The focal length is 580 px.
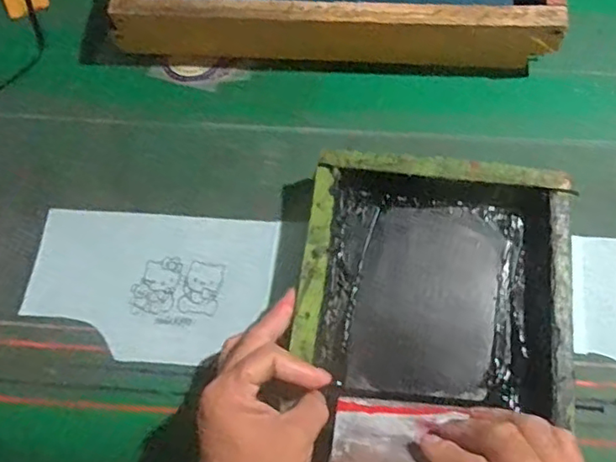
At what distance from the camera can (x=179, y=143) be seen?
637 millimetres

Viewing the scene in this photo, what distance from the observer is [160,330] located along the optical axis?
55.5cm

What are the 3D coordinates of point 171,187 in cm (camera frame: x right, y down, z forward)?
(-13.9, -4.7, 62.6)

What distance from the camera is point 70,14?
28.29 inches

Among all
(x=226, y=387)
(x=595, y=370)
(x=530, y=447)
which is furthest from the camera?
(x=595, y=370)

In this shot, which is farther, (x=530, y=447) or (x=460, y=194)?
(x=460, y=194)

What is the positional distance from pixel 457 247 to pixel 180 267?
0.262 metres

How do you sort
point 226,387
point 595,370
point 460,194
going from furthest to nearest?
point 460,194, point 595,370, point 226,387

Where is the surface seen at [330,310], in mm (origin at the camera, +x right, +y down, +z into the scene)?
(22, 68, 516)

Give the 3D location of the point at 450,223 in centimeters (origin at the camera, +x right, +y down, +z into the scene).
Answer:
(13.5, -0.8, 53.4)

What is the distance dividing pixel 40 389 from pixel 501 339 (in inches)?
16.07

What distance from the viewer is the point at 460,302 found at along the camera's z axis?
1.695ft

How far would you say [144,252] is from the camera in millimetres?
584

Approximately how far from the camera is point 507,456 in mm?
355

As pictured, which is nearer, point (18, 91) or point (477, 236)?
point (477, 236)

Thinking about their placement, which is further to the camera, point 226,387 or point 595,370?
point 595,370

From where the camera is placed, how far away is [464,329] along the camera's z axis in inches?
20.06

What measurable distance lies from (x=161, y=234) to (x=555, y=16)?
1.421 feet

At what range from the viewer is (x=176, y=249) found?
0.581m

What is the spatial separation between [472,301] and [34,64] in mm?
545

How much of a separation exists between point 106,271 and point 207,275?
97 millimetres

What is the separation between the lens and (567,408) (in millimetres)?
446

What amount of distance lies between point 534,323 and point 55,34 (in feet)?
2.027
